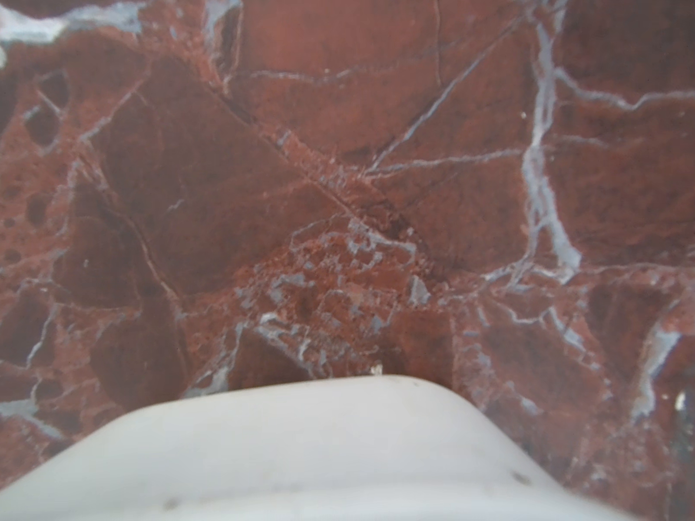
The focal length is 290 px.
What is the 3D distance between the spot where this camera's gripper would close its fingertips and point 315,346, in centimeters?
2.5

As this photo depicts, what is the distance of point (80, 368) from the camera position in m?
0.096

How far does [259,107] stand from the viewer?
0.094 m

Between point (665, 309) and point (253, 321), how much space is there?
0.137 meters

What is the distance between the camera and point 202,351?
9.7 centimetres

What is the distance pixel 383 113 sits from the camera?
0.096 metres

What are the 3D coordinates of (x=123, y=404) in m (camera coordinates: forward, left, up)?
(0.097, 0.077, -0.046)

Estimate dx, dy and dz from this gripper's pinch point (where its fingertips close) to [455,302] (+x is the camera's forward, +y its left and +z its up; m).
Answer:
(0.005, -0.041, 0.038)

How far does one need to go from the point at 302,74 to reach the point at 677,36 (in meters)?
0.118

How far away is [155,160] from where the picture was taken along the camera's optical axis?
0.094 meters

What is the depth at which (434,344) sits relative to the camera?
0.100 metres

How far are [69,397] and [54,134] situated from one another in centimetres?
8.3

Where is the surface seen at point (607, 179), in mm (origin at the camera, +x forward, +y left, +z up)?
(99, -84, 24)

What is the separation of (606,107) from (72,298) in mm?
185

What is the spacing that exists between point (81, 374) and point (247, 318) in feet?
0.198

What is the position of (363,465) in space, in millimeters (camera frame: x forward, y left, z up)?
(71, -4, -47)

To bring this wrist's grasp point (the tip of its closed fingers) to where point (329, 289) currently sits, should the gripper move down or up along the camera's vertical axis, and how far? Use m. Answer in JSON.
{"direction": "up", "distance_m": 0.042}

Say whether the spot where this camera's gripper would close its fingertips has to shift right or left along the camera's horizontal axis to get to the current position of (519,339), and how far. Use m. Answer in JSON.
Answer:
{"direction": "right", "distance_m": 0.062}

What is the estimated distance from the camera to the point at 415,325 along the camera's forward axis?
9.9 centimetres

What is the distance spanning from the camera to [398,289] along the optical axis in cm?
9.8

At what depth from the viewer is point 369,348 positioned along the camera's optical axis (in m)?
0.099

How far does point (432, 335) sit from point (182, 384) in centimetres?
8.6
